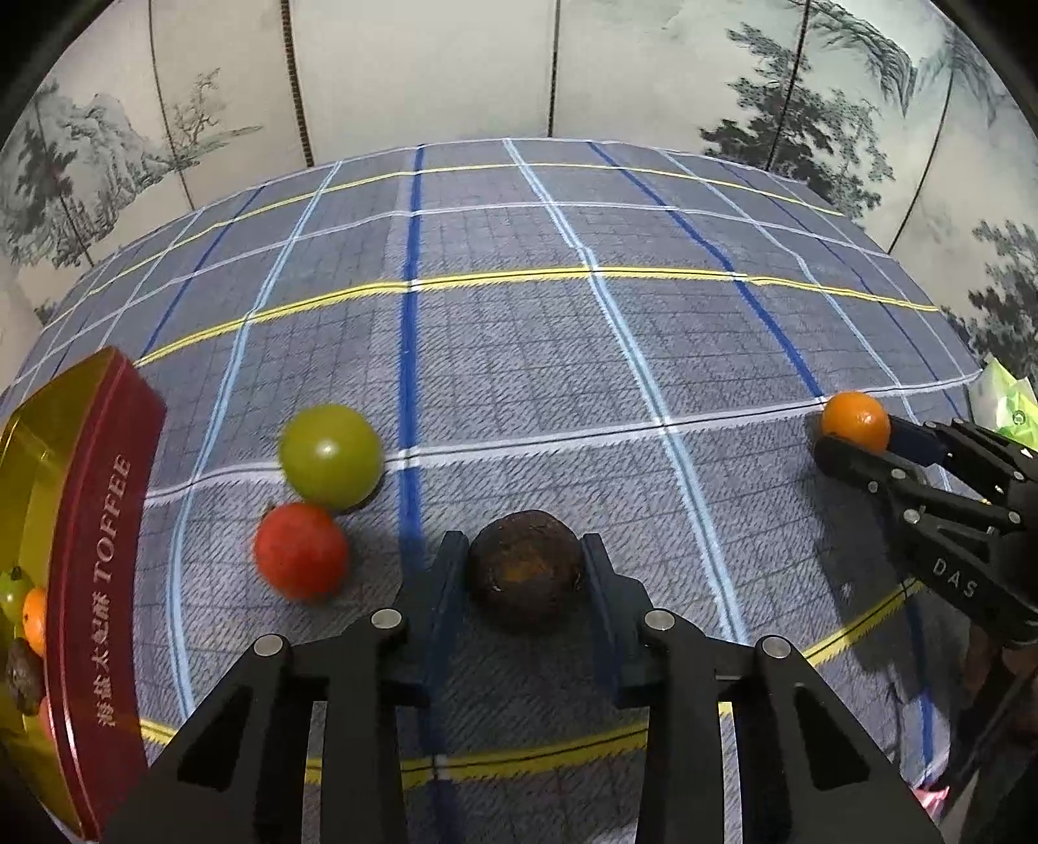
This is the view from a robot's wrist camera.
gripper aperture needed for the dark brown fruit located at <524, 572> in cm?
3.1
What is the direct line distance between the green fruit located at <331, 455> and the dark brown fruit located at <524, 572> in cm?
6.7
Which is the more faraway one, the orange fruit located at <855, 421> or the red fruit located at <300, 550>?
orange fruit
